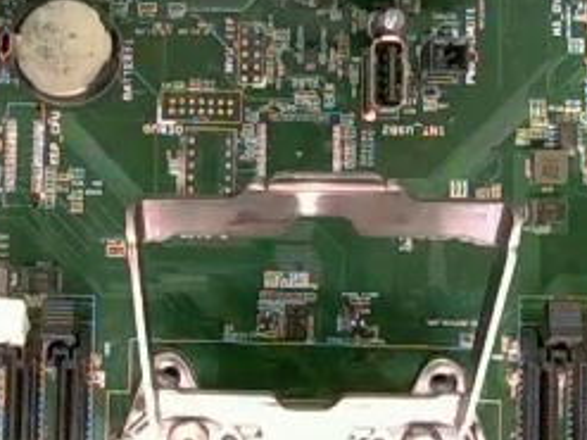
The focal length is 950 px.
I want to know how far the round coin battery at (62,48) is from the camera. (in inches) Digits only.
7.5
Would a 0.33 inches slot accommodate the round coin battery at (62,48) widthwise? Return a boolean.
false
